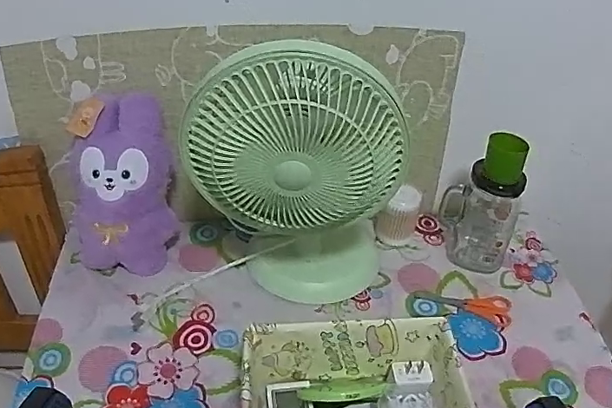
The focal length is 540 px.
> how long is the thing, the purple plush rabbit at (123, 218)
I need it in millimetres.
225 millimetres.
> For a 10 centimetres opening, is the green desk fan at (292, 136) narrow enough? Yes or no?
No.
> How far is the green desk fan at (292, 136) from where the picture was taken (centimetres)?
45.6 centimetres.
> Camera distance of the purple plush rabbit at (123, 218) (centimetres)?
63.4 centimetres.
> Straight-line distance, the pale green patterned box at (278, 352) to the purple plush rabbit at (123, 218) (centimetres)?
26.6 centimetres.
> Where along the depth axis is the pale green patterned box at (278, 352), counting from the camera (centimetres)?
51.0 centimetres.
